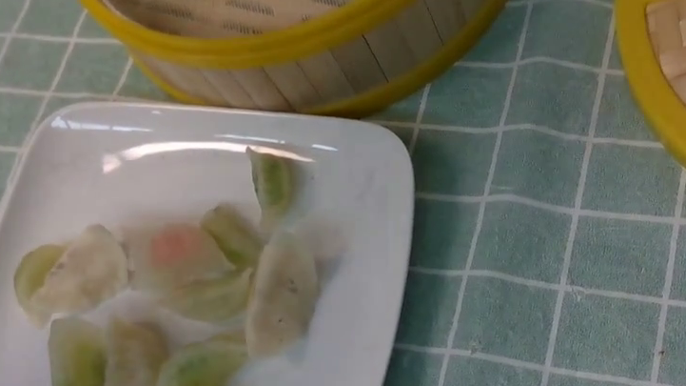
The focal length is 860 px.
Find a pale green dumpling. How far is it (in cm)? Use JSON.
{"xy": [76, 336], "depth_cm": 44.1}
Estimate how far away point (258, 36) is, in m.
0.417
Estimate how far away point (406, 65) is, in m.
0.452
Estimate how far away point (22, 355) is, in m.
0.461
